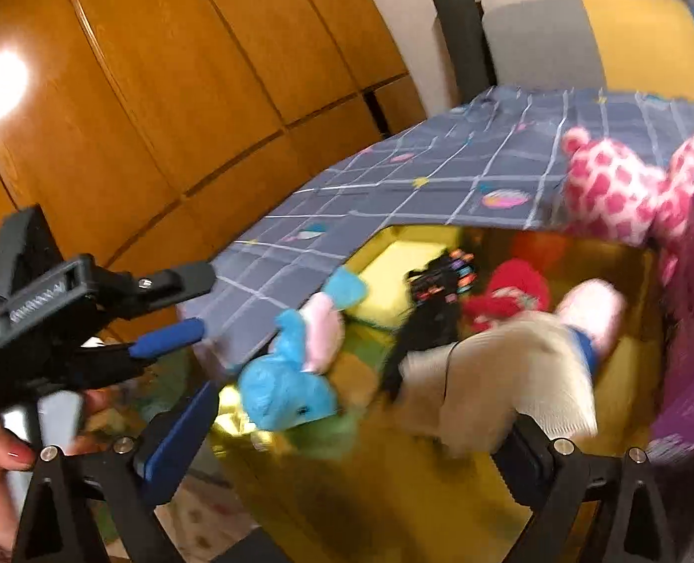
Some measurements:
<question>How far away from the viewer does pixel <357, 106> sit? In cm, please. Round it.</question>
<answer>103</answer>
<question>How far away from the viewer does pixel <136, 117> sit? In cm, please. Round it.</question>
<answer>57</answer>
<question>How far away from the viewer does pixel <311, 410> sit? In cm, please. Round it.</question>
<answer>21</answer>
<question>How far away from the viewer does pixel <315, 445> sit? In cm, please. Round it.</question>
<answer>21</answer>
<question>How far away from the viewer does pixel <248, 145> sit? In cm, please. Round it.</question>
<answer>81</answer>
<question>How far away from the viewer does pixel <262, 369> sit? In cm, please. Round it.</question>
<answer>20</answer>
